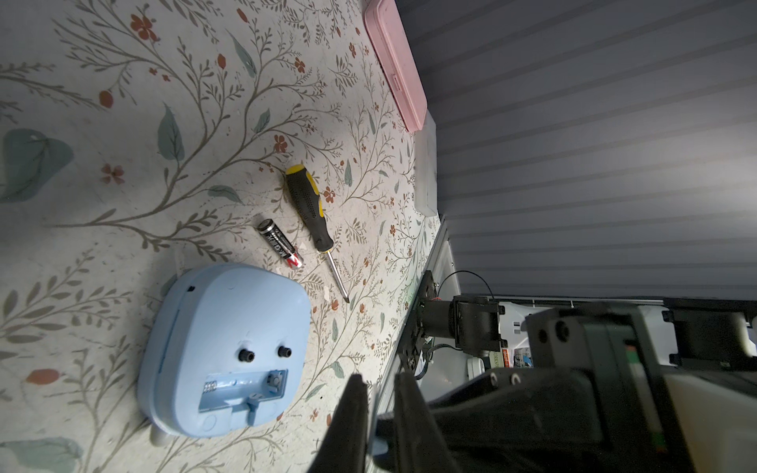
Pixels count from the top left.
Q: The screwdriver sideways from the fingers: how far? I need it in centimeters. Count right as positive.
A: -6.0
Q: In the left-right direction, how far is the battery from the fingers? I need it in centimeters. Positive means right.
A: -8.1
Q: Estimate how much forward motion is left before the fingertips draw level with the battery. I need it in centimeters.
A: 13.0
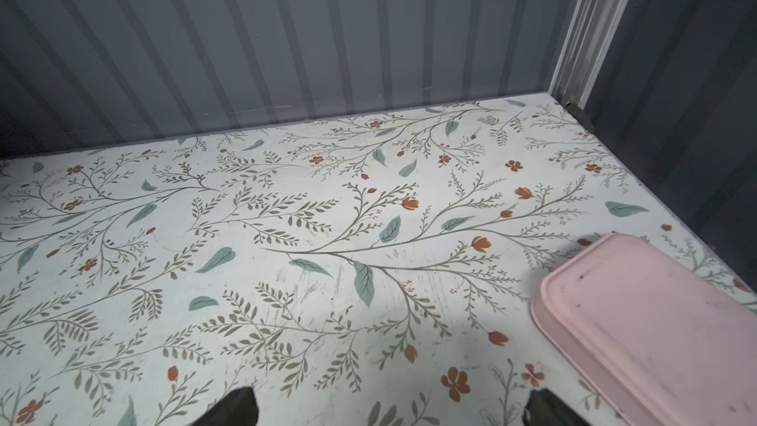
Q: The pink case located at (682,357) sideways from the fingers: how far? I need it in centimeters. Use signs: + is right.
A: 14.7
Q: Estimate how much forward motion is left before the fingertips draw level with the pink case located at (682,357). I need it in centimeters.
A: 4.5
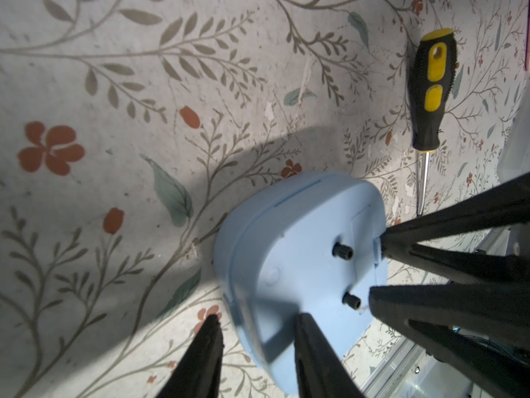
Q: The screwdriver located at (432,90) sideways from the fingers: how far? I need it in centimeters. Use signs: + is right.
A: 13.0
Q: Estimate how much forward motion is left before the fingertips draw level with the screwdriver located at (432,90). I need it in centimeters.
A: 11.7
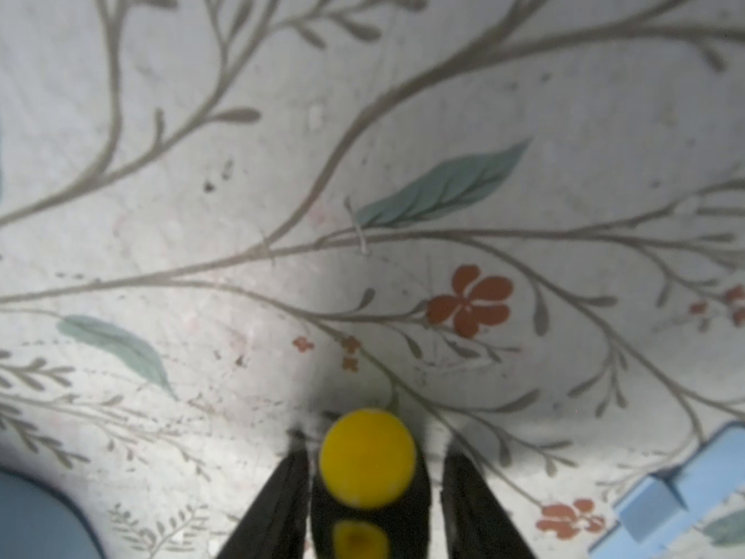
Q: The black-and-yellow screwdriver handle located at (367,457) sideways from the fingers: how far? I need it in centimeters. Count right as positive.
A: -0.3
